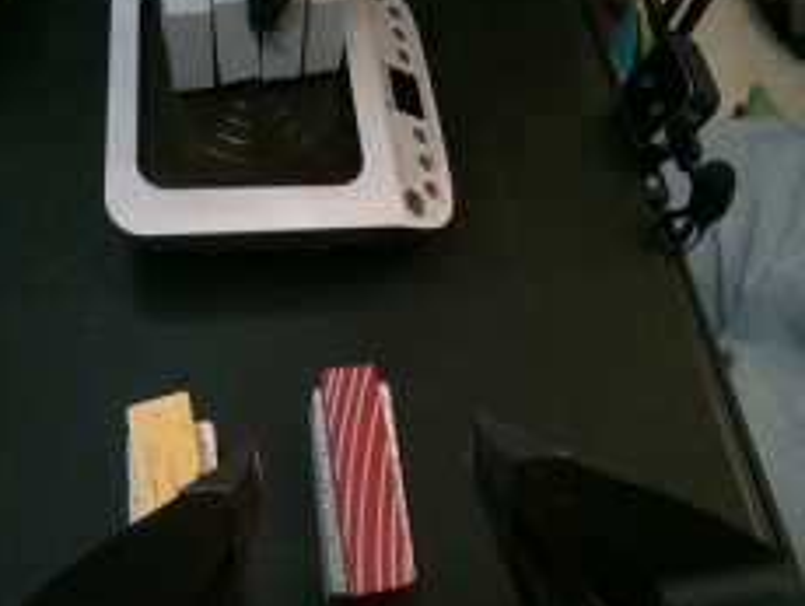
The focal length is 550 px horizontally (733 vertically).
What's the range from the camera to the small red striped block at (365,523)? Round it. Looks like 0.22 m.
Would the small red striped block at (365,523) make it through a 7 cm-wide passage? Yes.
